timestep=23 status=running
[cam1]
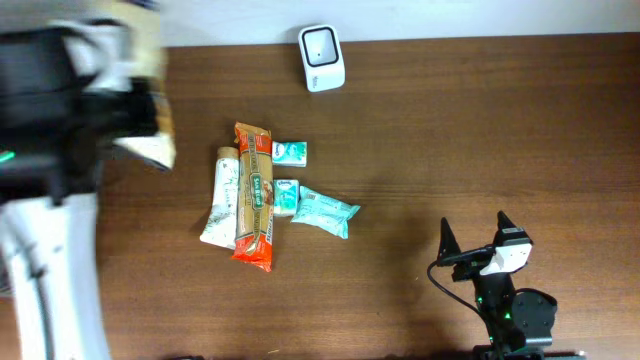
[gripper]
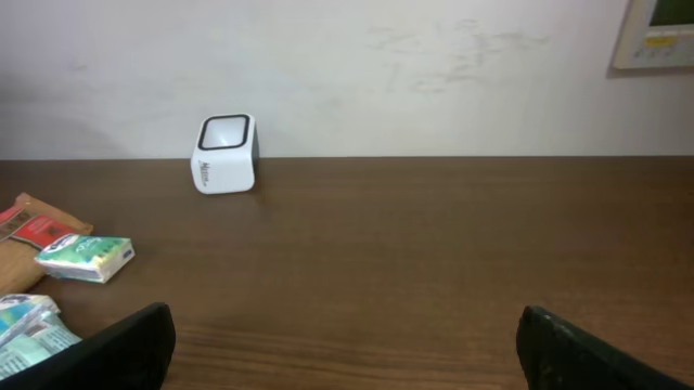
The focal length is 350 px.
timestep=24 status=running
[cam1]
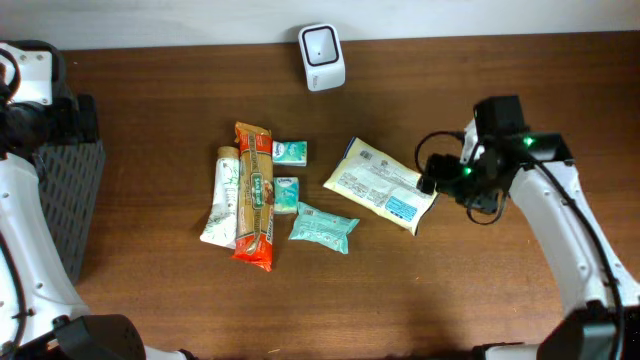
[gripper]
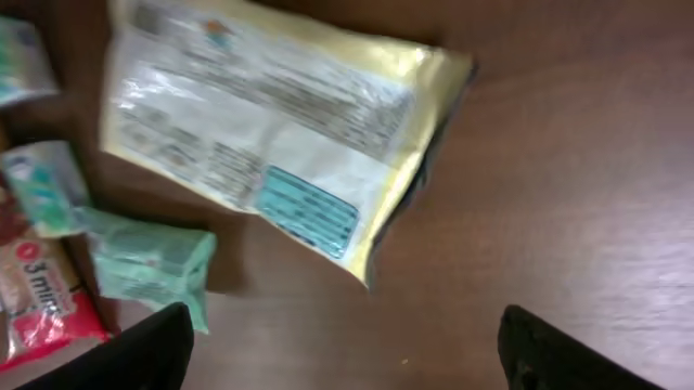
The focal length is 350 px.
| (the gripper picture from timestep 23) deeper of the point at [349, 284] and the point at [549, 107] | the point at [549, 107] |
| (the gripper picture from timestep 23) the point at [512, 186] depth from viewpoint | 50.9 cm |
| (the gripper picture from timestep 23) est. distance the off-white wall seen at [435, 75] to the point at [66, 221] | 54.1 cm |
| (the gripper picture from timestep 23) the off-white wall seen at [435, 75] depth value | 54.9 cm |
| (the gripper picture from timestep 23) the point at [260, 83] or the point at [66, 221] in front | the point at [66, 221] |
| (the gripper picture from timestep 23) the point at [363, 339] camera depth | 29.3 cm |
